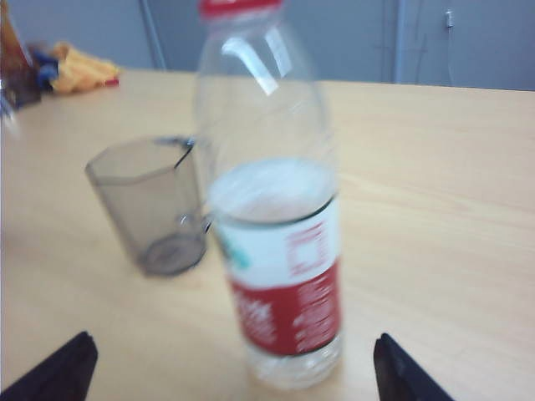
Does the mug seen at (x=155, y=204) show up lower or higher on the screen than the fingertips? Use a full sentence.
In the photo, the mug seen at (x=155, y=204) appears higher than the fingertips.
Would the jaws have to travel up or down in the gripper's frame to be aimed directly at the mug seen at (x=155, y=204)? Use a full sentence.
In gripper coordinates, pointing straight at the mug seen at (x=155, y=204) requires the gripper to move down.
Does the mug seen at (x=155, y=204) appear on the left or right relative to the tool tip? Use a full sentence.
To line up with the mug seen at (x=155, y=204), the gripper must shift left.
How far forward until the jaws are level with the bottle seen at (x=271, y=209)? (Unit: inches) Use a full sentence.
Only counting the approach direction, the bottle seen at (x=271, y=209) is forward of the fingertip plane by 2.9 inches.
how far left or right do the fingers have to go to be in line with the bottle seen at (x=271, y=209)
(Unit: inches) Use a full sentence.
The off-center distance of the bottle seen at (x=271, y=209) from the gripper centerline is 0.3 inches right.
